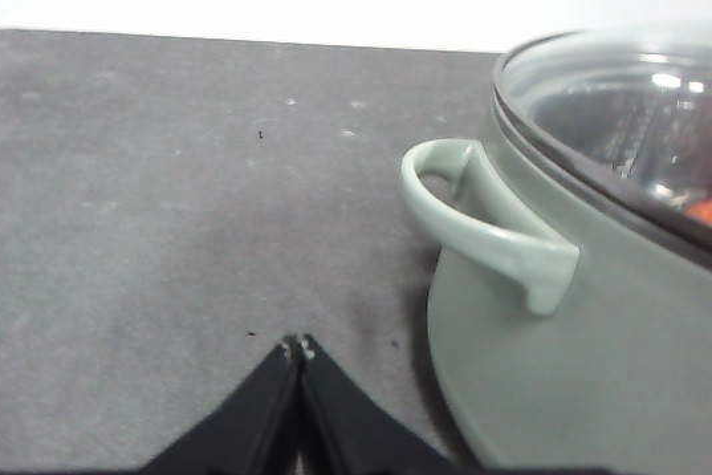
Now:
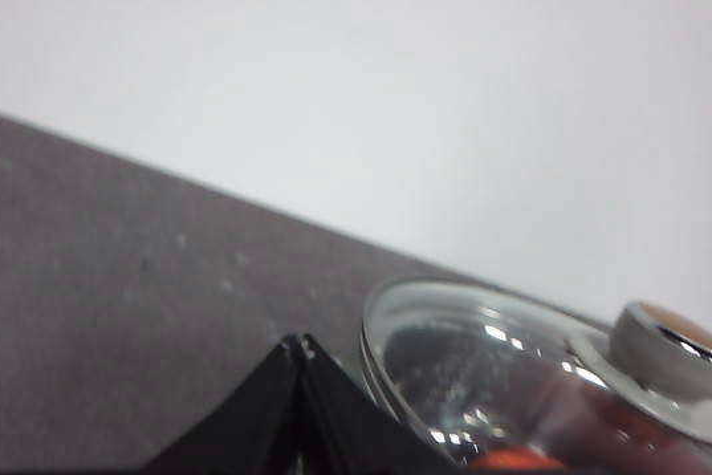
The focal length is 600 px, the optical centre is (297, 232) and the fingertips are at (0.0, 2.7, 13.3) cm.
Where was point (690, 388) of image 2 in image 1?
out of view
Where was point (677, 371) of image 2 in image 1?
out of view
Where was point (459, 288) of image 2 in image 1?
[604, 33]
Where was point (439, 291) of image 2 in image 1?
[581, 42]
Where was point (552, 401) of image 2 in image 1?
out of view
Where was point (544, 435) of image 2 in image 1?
out of view
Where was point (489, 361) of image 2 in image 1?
[666, 117]
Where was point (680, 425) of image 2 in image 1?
out of view
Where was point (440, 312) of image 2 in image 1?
[591, 72]
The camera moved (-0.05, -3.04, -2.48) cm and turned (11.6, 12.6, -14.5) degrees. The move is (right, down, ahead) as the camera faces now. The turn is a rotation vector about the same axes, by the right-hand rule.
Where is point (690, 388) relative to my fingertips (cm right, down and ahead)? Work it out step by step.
Same point in image 1: out of view, so can't triangulate
Estimated depth ≈ 23.4 cm
Right of the camera ≈ 15.2 cm
Down from the camera ≈ 6.0 cm
Offset = (right, down, depth) - fingertips = (15.2, 6.0, 23.4) - (0.0, 2.7, 13.3) = (15.2, 3.3, 10.1) cm
Would closing now pinch that exact spot? no
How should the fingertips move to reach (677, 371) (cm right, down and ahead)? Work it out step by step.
Same point in image 1: out of view, so can't triangulate
Estimated depth ≈ 23.5 cm
Right of the camera = (x - centre x) · depth / focal length = (677 - 297) · 23.5 / 600 = 14.9 cm
Down from the camera = (y - centre y) · depth / focal length = (371 - 232) · 23.5 / 600 = 5.4 cm
Offset = (right, down, depth) - fingertips = (14.9, 5.4, 23.5) - (0.0, 2.7, 13.3) = (14.9, 2.7, 10.2) cm
Would closing now pinch that exact spot? no
